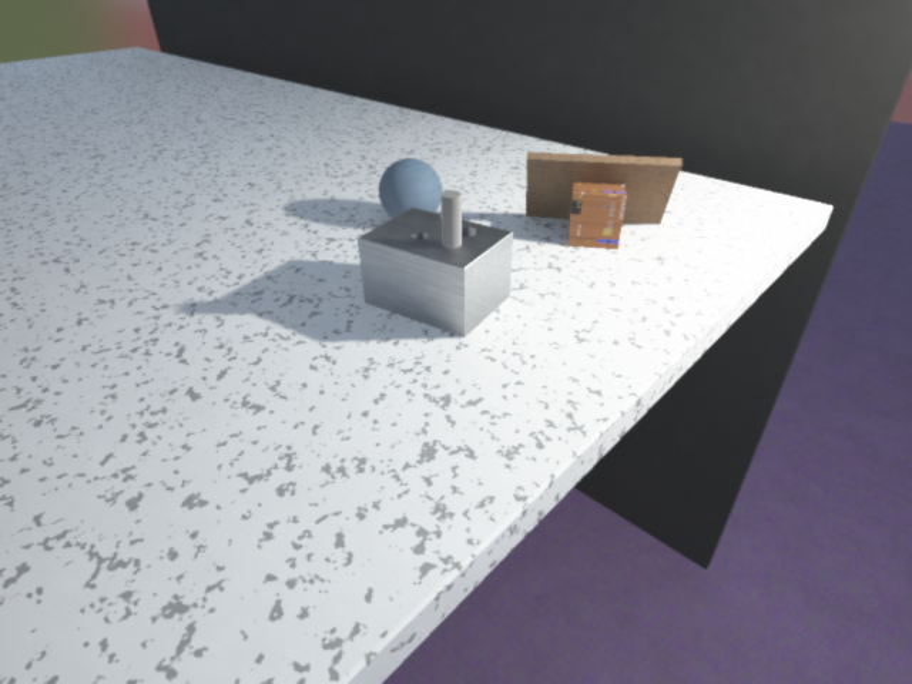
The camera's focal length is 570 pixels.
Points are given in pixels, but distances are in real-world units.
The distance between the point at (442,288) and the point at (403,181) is 0.191m.
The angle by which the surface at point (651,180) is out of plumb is 30°.
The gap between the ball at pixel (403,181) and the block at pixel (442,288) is 0.075m.
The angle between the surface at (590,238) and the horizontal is 90°.
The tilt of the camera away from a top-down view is 55°.
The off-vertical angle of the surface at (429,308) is 0°.
